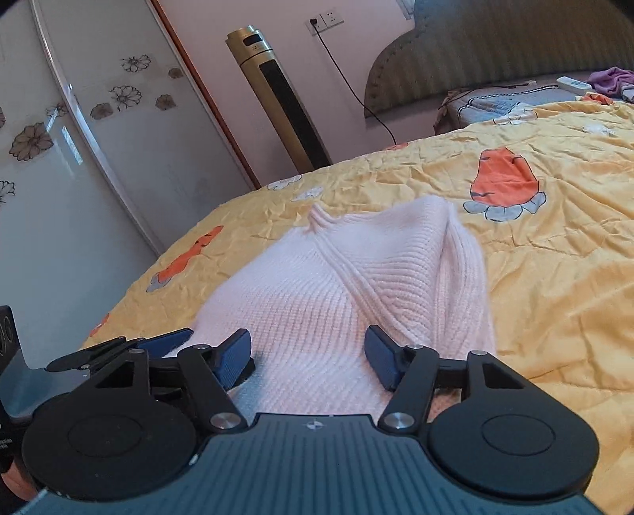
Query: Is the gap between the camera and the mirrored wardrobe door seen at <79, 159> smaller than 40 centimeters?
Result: no
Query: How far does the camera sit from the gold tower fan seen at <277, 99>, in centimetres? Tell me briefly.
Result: About 88.6 centimeters.
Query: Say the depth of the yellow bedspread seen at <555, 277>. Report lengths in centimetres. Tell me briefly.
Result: 16.1 centimeters.
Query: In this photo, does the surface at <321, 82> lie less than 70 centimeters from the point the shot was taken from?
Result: no
